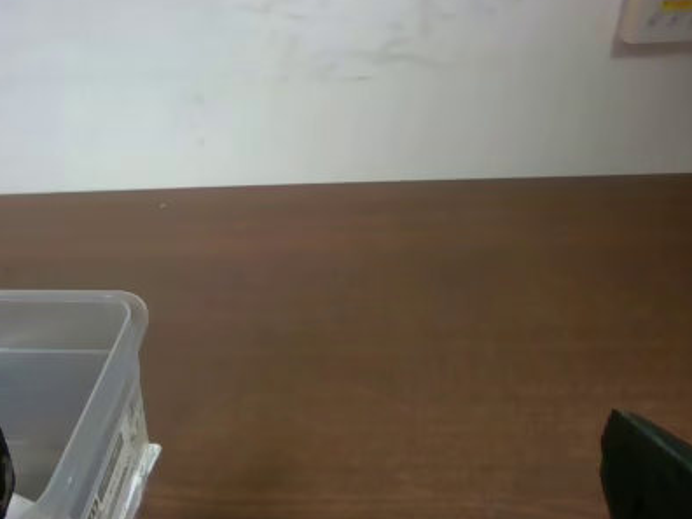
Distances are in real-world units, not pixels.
I'm wondering how far the point at (x=451, y=124) is from the point at (x=37, y=156). 44.6 centimeters
Estimate how far the point at (x=497, y=205) lies from the point at (x=481, y=516) in the physical scene. 36.2 centimeters
Work out which of the point at (x=481, y=516) and the point at (x=194, y=81) is closer to the camera. the point at (x=481, y=516)
Find the distance between the point at (x=451, y=124) and the camera. 60.4 centimeters
The point at (x=497, y=205) — depth? 58.9 centimeters
the point at (x=282, y=493) vs the point at (x=37, y=156), which is further away the point at (x=37, y=156)
